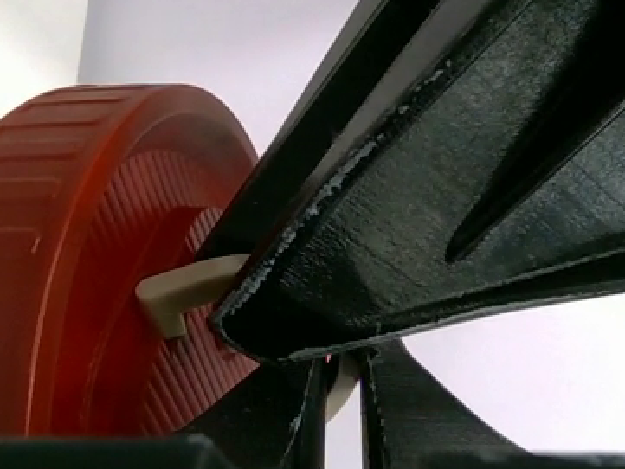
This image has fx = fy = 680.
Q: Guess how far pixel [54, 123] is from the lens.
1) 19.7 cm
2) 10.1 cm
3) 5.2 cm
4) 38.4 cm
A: 2
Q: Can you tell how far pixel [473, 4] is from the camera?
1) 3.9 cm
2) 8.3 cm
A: 2
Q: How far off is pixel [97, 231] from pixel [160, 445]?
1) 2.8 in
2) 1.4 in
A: 1
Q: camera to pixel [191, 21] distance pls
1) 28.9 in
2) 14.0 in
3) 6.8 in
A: 1
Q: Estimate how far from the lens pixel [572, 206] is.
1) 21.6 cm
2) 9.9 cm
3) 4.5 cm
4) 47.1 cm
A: 2
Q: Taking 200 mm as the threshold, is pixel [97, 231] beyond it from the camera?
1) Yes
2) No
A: 2
